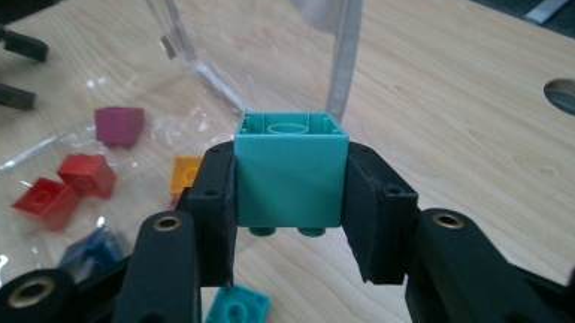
A grasp on the teal brick located at (291,169) requires a jaw opening of about 2.9 cm.
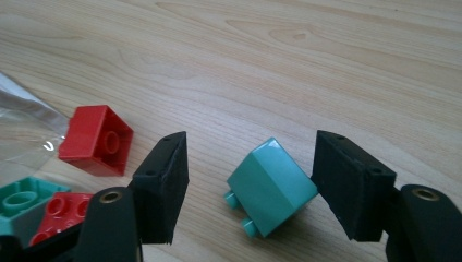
A grasp on the red brick located at (96,140) requires a jaw opening of about 3.5 cm.
